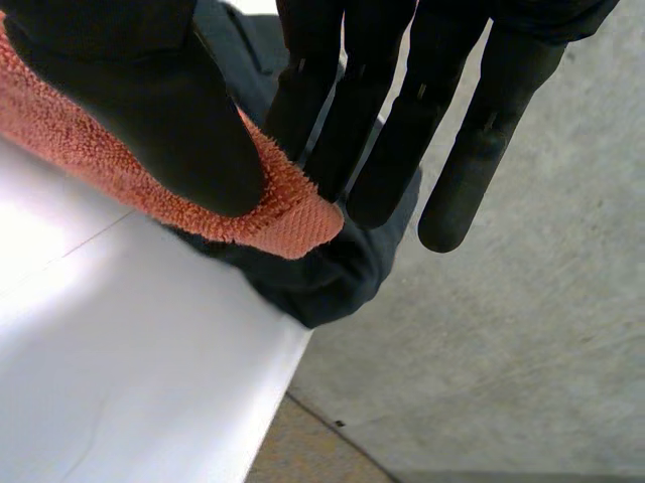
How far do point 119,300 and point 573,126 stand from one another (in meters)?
0.612

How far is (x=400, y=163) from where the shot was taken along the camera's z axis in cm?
12.5

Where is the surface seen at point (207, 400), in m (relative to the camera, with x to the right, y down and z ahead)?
(-0.055, 0.080, 0.193)

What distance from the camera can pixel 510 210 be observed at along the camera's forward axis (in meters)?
0.648

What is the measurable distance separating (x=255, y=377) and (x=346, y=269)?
78 millimetres

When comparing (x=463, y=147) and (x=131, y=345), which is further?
(x=131, y=345)

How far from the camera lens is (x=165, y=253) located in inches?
8.53

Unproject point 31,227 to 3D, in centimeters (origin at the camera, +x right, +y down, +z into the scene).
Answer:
(-12.9, -0.5, 17.7)

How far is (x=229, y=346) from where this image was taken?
0.216m

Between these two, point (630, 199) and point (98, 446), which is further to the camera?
point (630, 199)

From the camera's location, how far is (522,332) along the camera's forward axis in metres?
0.759

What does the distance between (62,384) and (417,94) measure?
17.1cm

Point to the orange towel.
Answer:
(293, 215)

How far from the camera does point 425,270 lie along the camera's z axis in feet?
2.548

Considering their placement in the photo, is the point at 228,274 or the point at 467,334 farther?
the point at 467,334

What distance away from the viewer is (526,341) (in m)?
0.767

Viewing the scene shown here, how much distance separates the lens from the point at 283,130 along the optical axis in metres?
0.126

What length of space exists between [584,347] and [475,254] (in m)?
0.270
